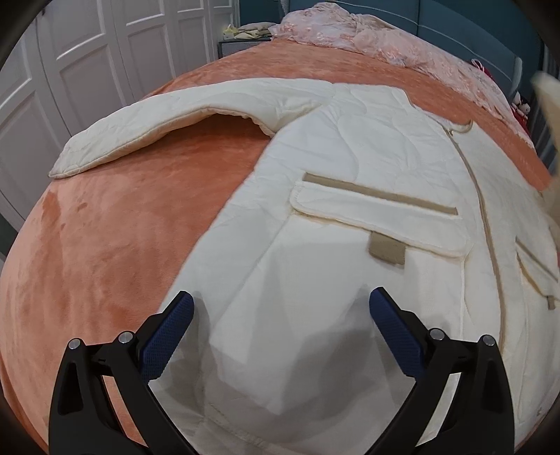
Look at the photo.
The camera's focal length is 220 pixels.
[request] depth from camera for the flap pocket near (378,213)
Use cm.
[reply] 14.5cm
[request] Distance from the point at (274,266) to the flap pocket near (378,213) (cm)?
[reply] 8.4cm
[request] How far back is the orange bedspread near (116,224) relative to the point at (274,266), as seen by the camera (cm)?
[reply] 2.6cm
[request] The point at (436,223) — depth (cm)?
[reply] 14.1cm
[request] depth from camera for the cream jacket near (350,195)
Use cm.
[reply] 15.7cm
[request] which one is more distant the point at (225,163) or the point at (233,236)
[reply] the point at (225,163)
